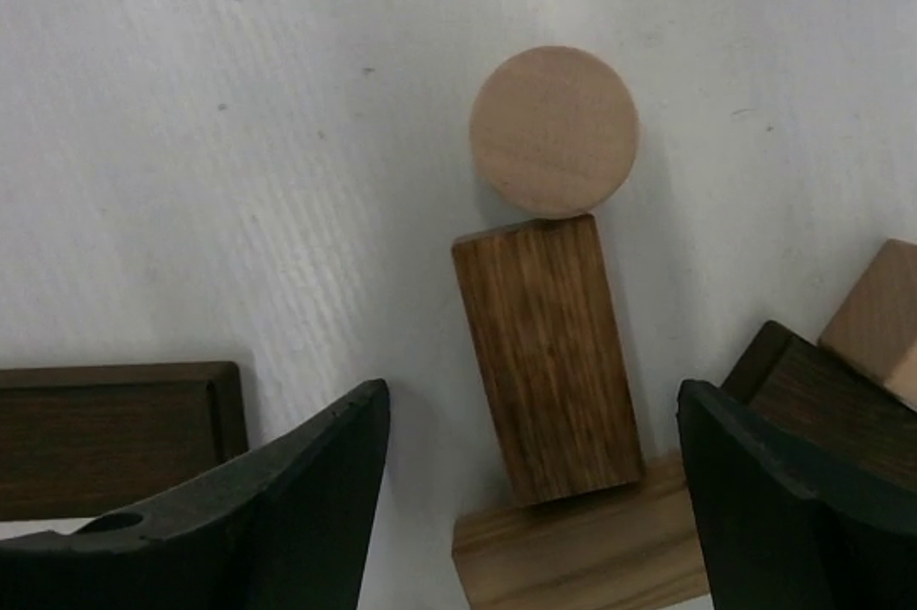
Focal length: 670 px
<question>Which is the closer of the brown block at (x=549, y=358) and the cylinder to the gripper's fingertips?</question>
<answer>The brown block</answer>
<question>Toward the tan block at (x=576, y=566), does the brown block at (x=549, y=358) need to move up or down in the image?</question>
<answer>Down</answer>
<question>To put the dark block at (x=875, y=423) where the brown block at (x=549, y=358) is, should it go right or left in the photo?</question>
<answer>Left</answer>
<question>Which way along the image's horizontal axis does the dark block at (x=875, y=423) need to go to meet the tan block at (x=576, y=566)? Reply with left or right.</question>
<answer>Left</answer>
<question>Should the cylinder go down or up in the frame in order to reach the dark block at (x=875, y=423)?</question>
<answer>Down</answer>
